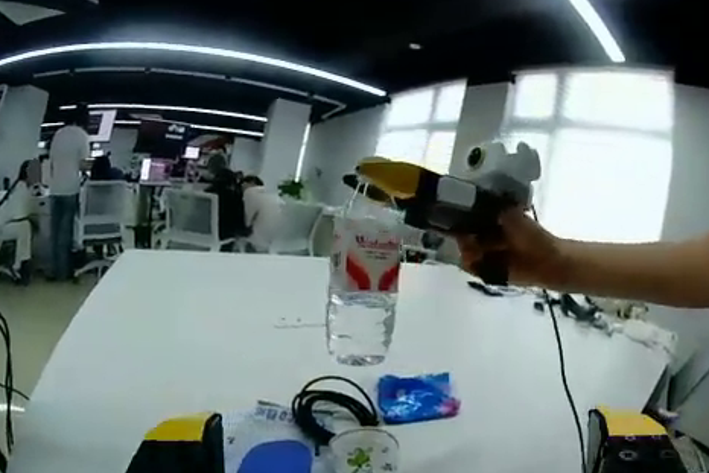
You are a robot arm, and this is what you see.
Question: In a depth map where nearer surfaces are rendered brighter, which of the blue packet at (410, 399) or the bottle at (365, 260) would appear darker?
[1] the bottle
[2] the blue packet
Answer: 2

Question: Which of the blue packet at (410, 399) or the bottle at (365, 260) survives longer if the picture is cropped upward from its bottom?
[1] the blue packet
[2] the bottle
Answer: 2

